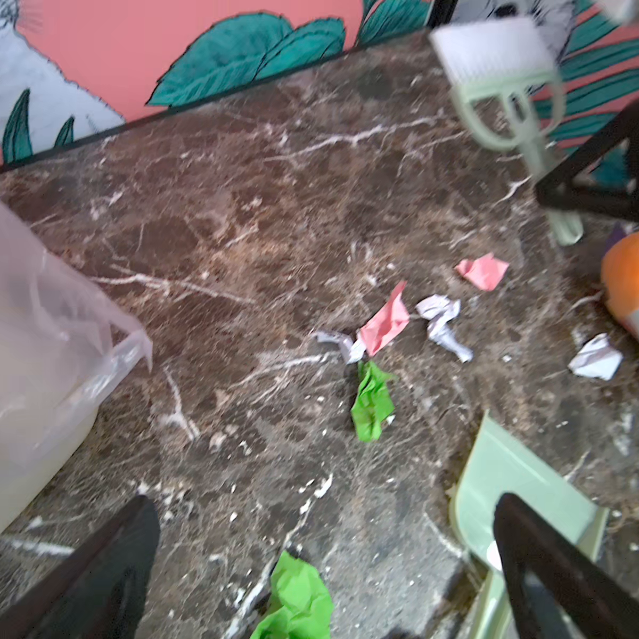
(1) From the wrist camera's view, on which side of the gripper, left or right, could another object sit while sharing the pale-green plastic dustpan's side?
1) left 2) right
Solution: 2
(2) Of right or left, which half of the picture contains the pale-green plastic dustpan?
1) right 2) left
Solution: 1
